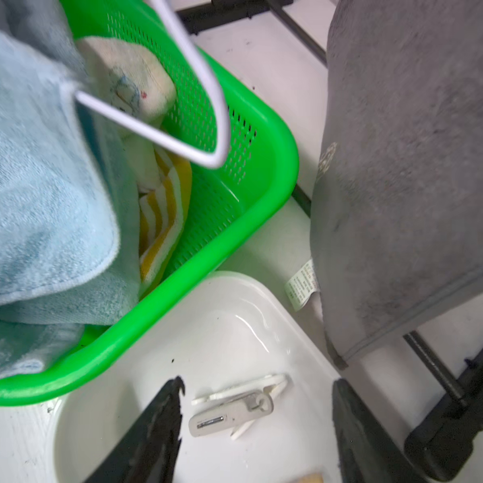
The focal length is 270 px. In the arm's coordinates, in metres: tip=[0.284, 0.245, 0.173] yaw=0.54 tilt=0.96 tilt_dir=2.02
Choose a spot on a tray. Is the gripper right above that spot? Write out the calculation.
Tray: at (206, 325)
Where the gripper would land: (235, 394)
Offset right in the image: about -0.028 m
Offset up in the image: about 0.052 m
Image right, in the arm's axes = (cos(yaw), sin(yaw)) = (cos(0.54), sin(0.54)) = (0.858, 0.514)
Image up, in the arm's axes = (-sin(yaw), cos(yaw)) = (-0.514, 0.858)
Move = offset right * image right + offset up * image up = -0.028 * (0.858, 0.514) + 0.052 * (-0.514, 0.858) = (-0.051, 0.030) m
Goal = tip + move = (0.284, 0.245) + (-0.051, 0.030) = (0.233, 0.275) m
Length of the move = sqrt((-0.051)^2 + 0.030^2) = 0.059 m
Lined up (within 0.02 m)? 0.059 >= 0.02, so no
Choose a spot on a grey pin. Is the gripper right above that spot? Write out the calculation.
Grey pin: at (231, 413)
Where the gripper would land: (235, 394)
Offset right in the image: about -0.004 m
Offset up in the image: about -0.011 m
Image right, in the arm's axes = (cos(yaw), sin(yaw)) = (cos(0.54), sin(0.54)) = (0.858, 0.514)
Image up, in the arm's axes = (-sin(yaw), cos(yaw)) = (-0.514, 0.858)
Move = offset right * image right + offset up * image up = -0.004 * (0.858, 0.514) + (-0.011) * (-0.514, 0.858) = (0.002, -0.011) m
Goal = tip + move = (0.284, 0.245) + (0.002, -0.011) = (0.286, 0.234) m
Length of the move = sqrt(0.002^2 + (-0.011)^2) = 0.011 m
Lined up (within 0.02 m)? 0.011 < 0.02, so yes
